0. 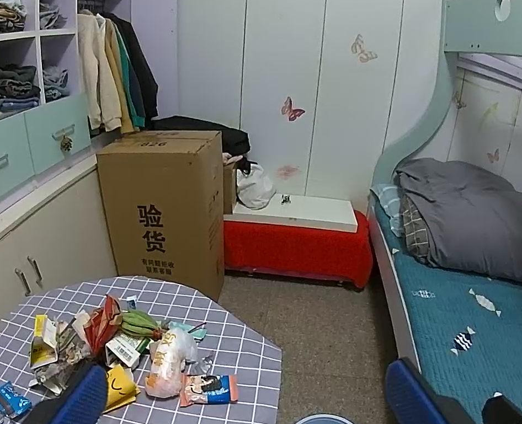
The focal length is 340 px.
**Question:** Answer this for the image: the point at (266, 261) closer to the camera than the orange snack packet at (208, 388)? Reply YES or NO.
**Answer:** NO

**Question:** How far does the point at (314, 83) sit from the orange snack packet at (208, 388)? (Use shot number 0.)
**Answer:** 1.61 m

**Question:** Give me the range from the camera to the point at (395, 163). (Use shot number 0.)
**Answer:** 1.79 m

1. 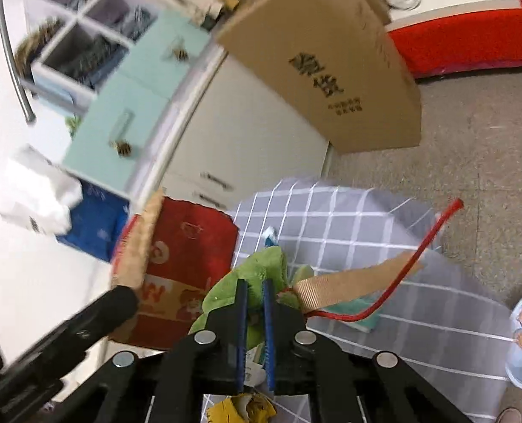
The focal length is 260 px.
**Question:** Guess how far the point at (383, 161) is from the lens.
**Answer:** 1.09 m

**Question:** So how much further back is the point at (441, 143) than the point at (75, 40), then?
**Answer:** 0.24 m

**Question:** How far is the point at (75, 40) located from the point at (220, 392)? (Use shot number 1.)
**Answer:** 1.16 m

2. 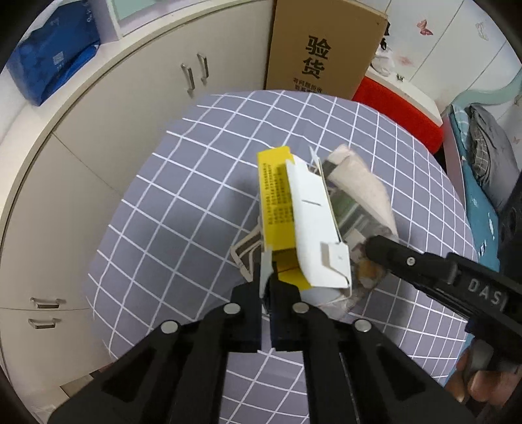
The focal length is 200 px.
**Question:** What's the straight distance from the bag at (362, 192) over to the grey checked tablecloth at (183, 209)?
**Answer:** 0.17 m

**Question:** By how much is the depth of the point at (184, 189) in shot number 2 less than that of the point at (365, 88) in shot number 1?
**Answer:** 0.62 m

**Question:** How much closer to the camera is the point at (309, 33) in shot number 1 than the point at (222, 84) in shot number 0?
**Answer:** 1.10 m

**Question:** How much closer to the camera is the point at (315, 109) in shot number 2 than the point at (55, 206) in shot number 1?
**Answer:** 0.37 m

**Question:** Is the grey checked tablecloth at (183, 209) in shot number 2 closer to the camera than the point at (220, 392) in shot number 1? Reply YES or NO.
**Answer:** NO

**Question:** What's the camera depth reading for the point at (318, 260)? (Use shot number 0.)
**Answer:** 1.73 m

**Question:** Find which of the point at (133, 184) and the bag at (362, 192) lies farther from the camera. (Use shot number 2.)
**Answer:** the point at (133, 184)

